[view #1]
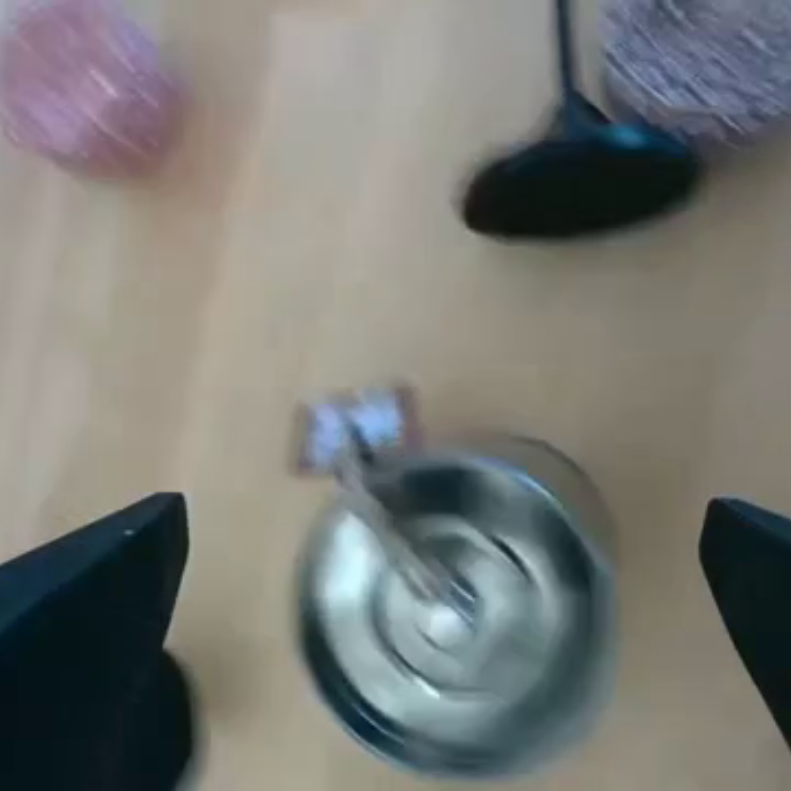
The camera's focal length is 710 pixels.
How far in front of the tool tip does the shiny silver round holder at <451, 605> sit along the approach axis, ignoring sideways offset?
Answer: Looking down the gripper's axis, the fingertips are behind the shiny silver round holder at <451, 605> by 4.2 cm.
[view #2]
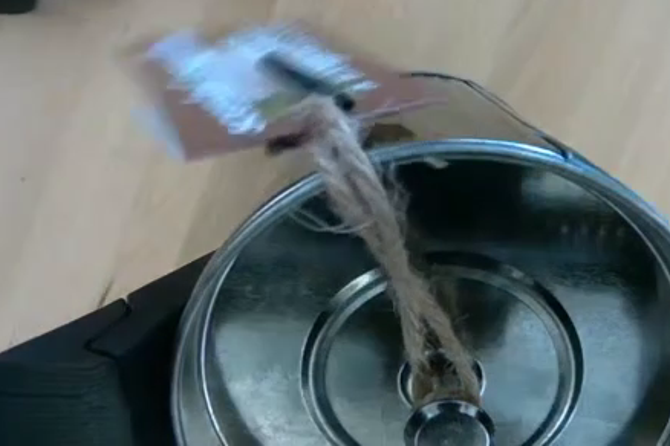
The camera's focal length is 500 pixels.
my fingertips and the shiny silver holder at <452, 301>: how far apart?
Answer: The distance separating the shiny silver holder at <452, 301> from the fingertips is 3.0 cm.
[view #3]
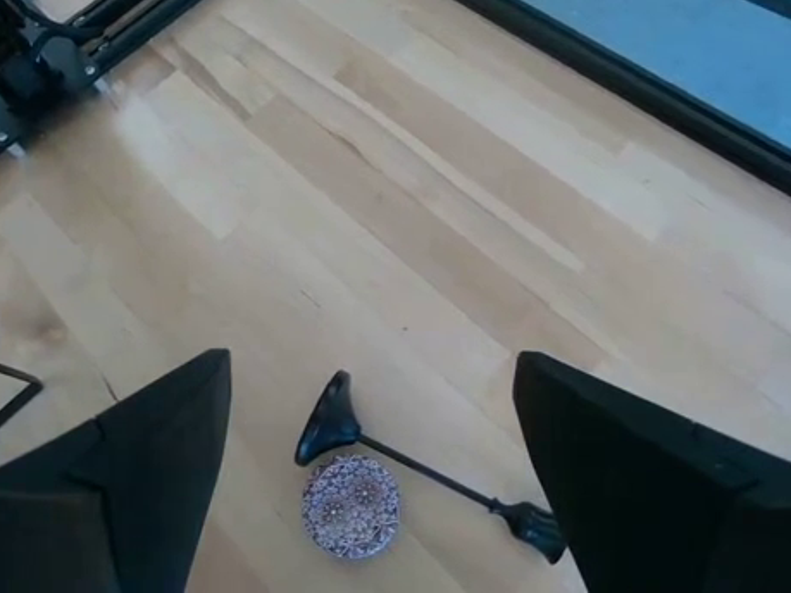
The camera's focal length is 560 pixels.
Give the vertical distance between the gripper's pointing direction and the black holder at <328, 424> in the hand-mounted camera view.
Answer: In the gripper frame, the vertical correction needed to align with the black holder at <328, 424> is 15.7 cm down.
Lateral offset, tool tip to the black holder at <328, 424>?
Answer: The left-right offset of the black holder at <328, 424> with respect to the end effector is 1.0 cm left.
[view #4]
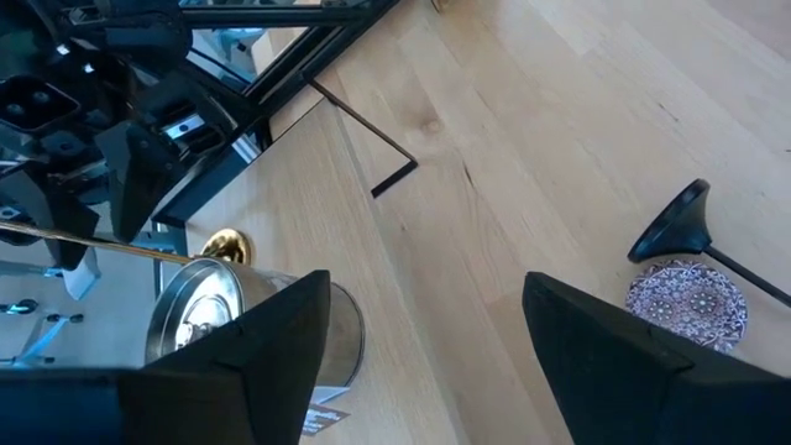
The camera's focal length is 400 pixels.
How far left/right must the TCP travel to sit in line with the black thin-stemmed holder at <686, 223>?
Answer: For the fingers to line up with the black thin-stemmed holder at <686, 223>, the hand should shift 17.5 cm right.
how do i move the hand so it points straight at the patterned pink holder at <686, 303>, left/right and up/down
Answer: Lining up the fingers on the patterned pink holder at <686, 303> means moving them 17.4 cm right and 8.1 cm down.
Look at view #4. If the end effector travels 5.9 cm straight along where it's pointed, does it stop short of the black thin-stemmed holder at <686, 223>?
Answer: Yes
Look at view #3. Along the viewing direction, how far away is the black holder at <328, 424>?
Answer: Judging by eye, the black holder at <328, 424> is 35.9 cm from the camera.
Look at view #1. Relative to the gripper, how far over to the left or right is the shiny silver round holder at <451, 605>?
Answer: Lining my fingers up with the shiny silver round holder at <451, 605> takes a sideways move of 0.7 cm right.
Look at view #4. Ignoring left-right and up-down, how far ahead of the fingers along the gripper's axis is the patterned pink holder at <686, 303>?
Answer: Along where the gripper points, the separation between its tips and the patterned pink holder at <686, 303> is 12.1 cm.
